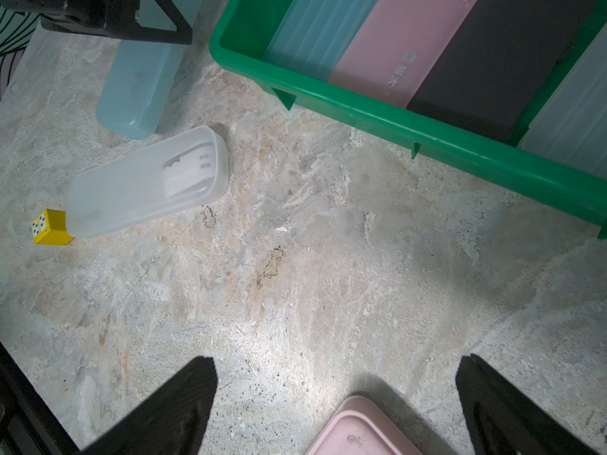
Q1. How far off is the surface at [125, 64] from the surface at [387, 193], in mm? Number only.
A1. 313

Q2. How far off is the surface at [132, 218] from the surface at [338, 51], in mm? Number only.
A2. 266

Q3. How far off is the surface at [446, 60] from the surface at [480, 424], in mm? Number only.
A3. 210

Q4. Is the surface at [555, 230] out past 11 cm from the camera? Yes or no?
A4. yes

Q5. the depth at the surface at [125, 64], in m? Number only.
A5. 0.301

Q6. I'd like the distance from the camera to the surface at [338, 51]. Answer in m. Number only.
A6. 0.228

